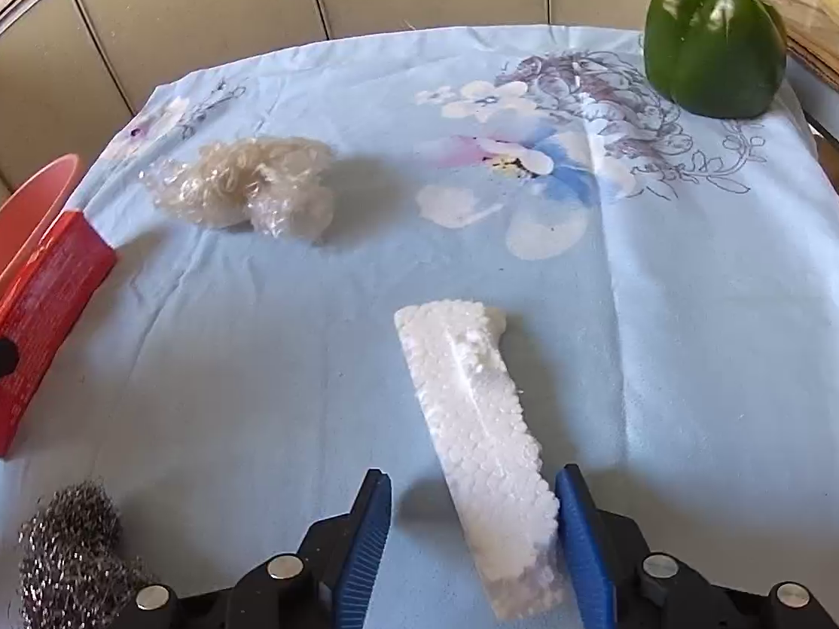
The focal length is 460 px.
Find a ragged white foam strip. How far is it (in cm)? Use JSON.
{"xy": [489, 453], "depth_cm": 12.1}
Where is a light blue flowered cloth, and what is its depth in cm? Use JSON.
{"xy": [697, 347], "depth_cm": 14.7}
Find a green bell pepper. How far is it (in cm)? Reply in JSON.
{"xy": [715, 41], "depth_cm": 16.8}
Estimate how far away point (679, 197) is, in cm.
18.4
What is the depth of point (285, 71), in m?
0.279
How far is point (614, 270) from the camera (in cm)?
16.7
